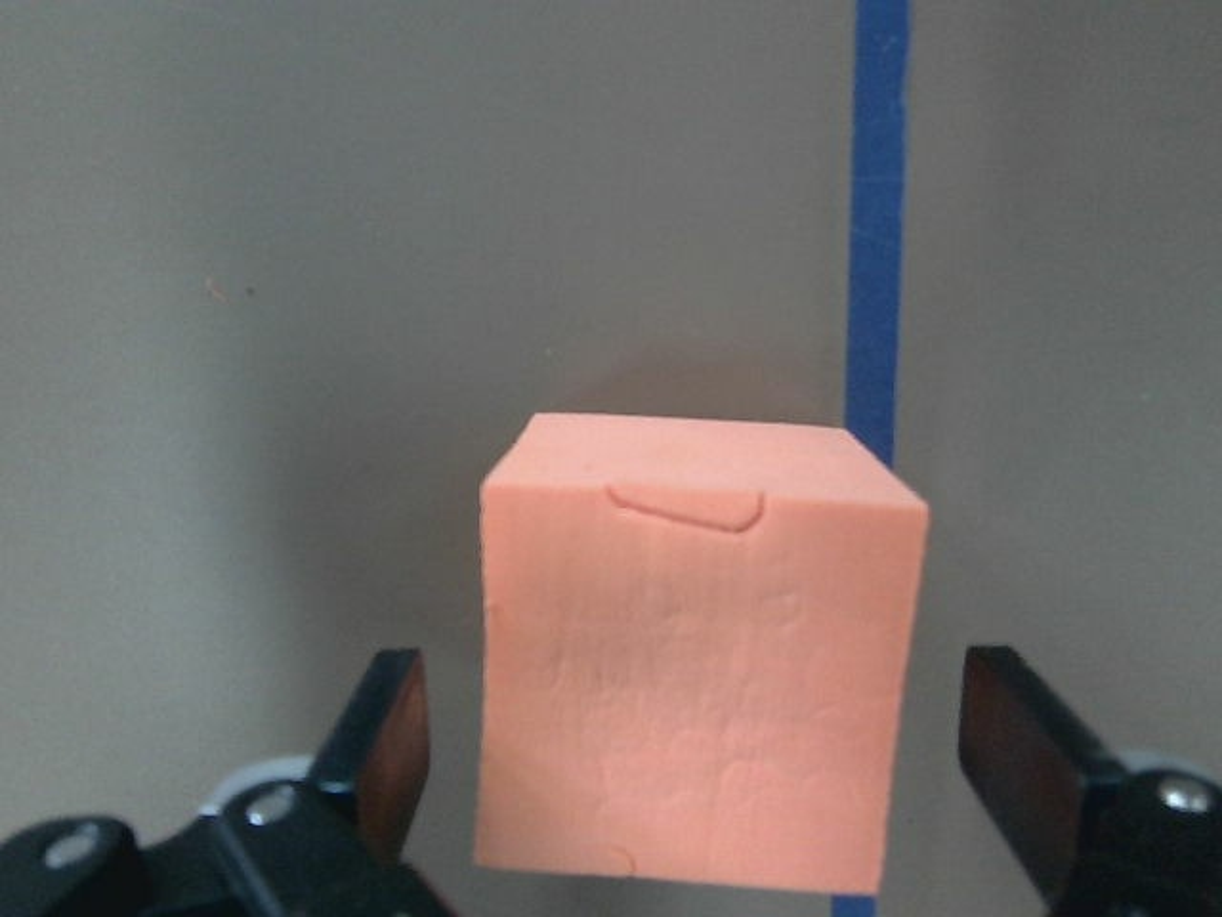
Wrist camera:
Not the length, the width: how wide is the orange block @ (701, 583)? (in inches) roughly 2.3 inches
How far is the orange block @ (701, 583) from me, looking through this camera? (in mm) Maybe 121 millimeters.
